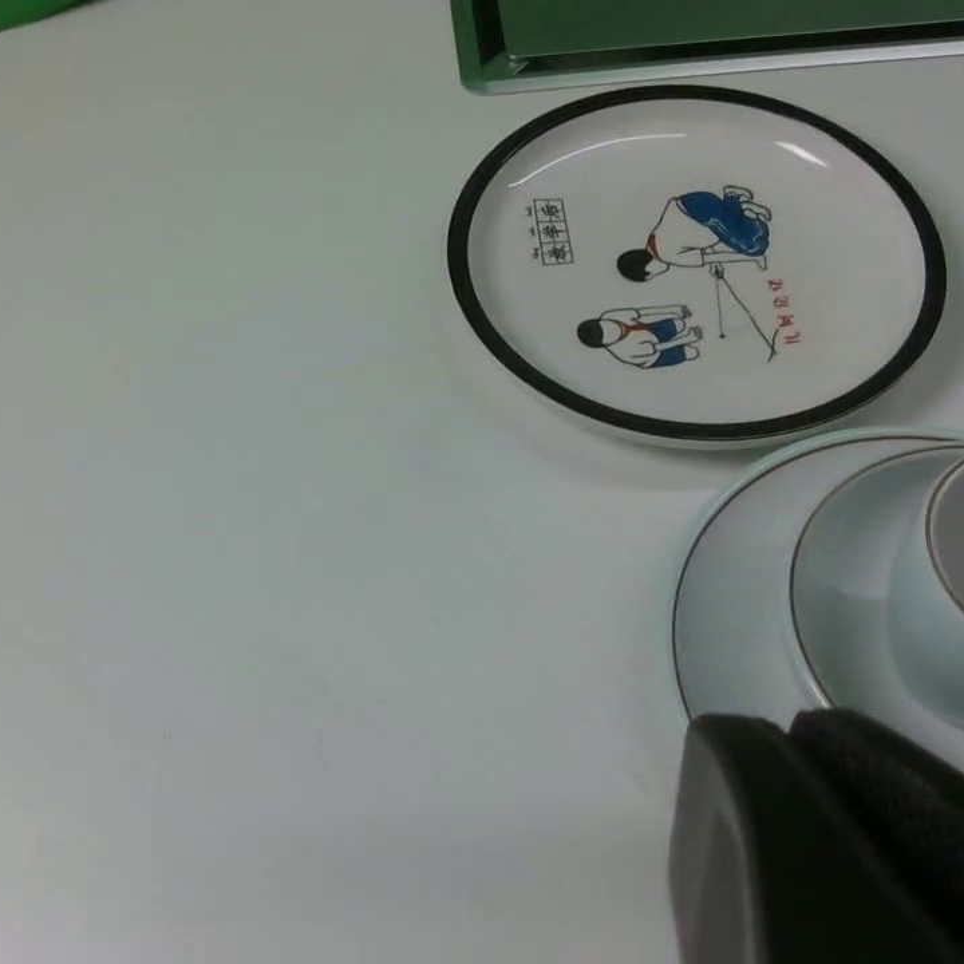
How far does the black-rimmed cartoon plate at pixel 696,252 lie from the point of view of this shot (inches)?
19.6 in.
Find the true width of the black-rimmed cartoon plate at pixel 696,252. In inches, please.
7.5 in.
